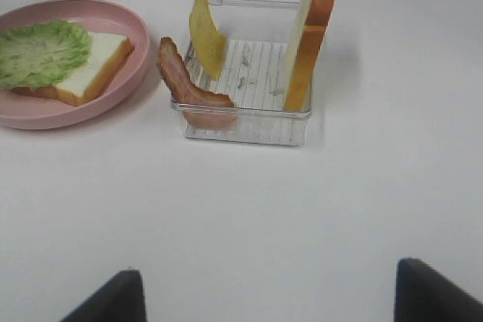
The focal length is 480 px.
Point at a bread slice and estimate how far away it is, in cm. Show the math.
Position in the image: (86, 83)
Edges: (48, 98), (128, 38)
Span in the image = √((128 − 48)² + (98 − 38)²) = 100 px
True span ≈ 11.0 cm
Distance = focal length × true span / span in the image = 480 × 11.0 / 100 = 52.8 cm
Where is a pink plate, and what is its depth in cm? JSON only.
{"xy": [7, 108], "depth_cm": 49.4}
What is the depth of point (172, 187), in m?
0.44
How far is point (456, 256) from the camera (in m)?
0.39
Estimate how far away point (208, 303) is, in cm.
36.7
